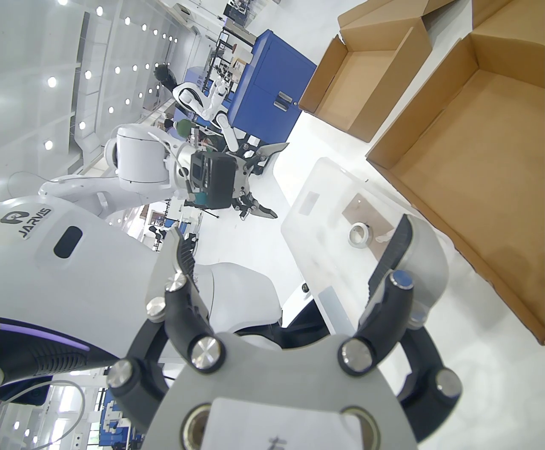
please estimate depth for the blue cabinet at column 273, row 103 58.8 in
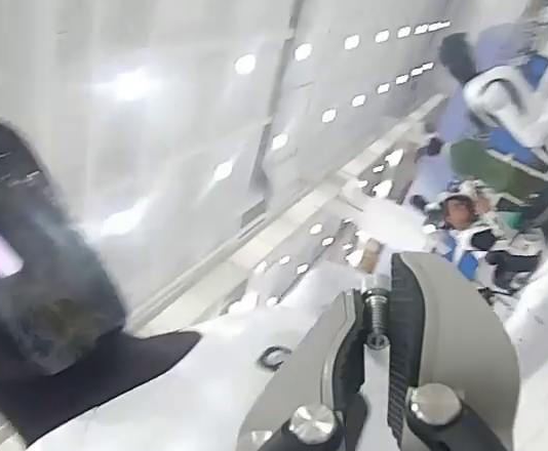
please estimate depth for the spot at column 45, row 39 160.3 in
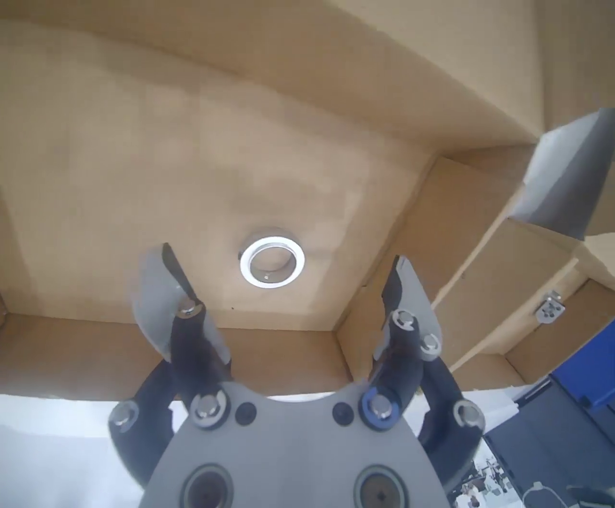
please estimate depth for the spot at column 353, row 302 9.3 in
